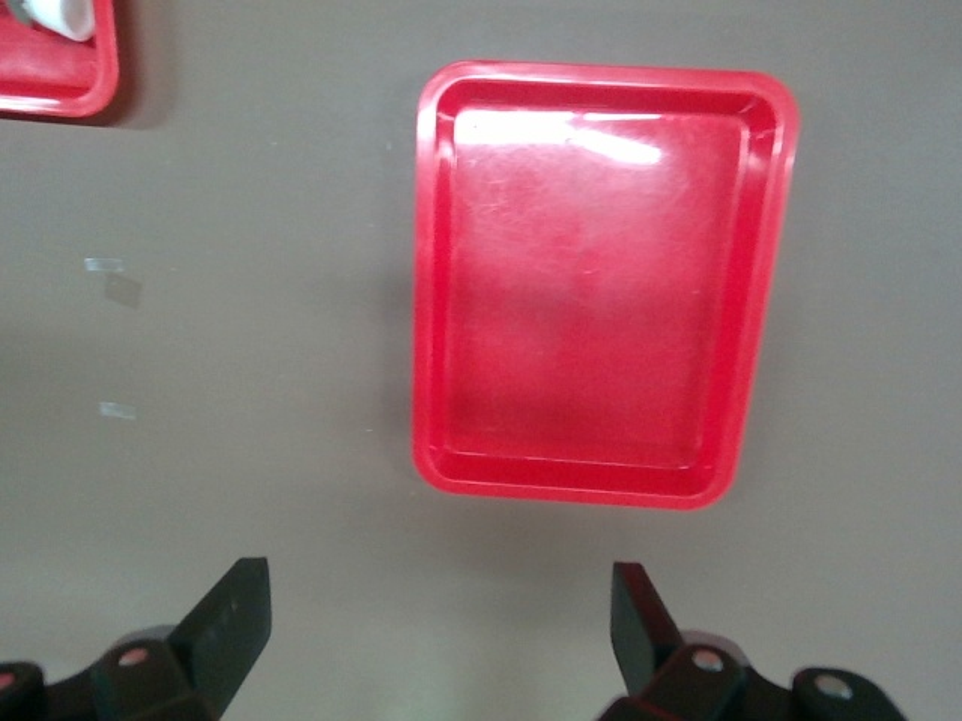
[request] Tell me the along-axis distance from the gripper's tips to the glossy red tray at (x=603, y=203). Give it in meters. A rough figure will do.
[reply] 0.30 meters
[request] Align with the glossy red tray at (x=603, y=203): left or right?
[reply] right
